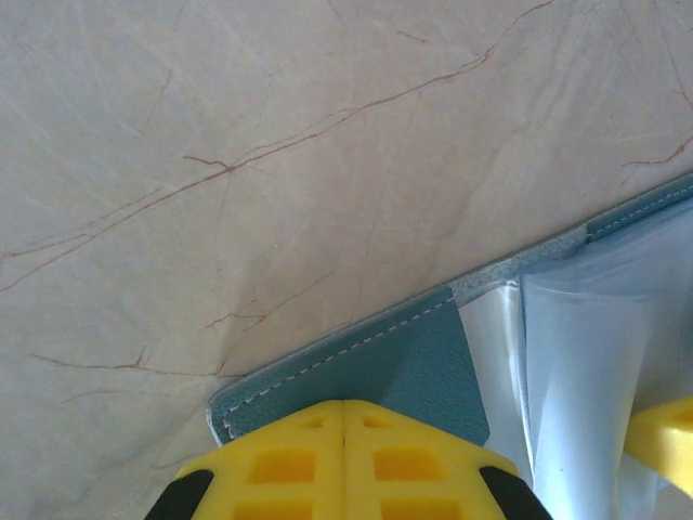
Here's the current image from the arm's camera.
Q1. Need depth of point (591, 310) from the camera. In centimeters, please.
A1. It's roughly 11.2cm from the lens.

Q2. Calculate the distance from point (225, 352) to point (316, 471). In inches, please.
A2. Somewhere around 1.2in.

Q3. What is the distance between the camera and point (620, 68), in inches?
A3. Approximately 4.2in.

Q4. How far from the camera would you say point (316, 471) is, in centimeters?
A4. About 6.3cm from the camera.

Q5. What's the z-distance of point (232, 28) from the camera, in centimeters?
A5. I'd estimate 7.2cm.

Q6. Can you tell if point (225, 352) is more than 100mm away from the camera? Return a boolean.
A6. false

